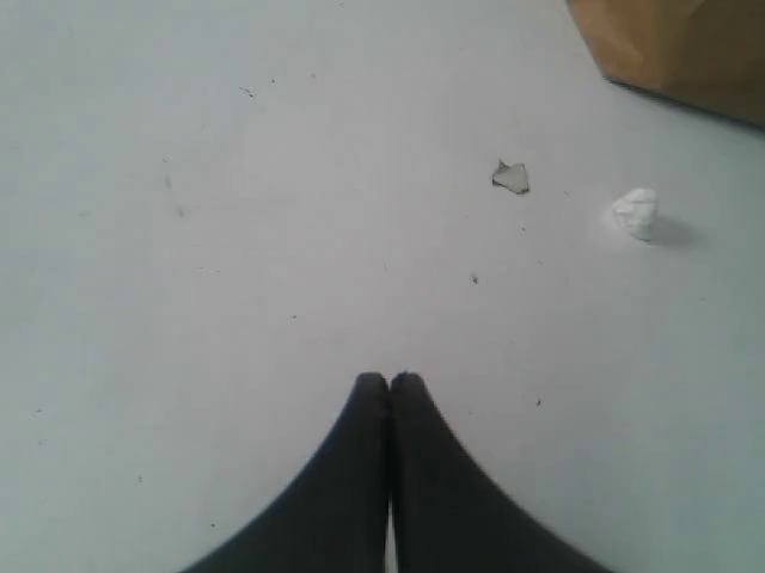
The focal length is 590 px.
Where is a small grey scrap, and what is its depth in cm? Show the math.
Location: (513, 178)
Opposite edges: (493, 174), (528, 180)
Size in pixels = √((528 - 493)² + (180 - 174)²) = 36 px
Actual size ≈ 1.9 cm
Distance = focal length · actual size / size in pixels = 590 · 1.9 / 36 = 31.1 cm
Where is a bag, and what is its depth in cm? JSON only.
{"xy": [681, 49], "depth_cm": 33.6}
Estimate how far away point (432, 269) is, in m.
0.258
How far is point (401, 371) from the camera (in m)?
0.228
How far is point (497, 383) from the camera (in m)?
0.235
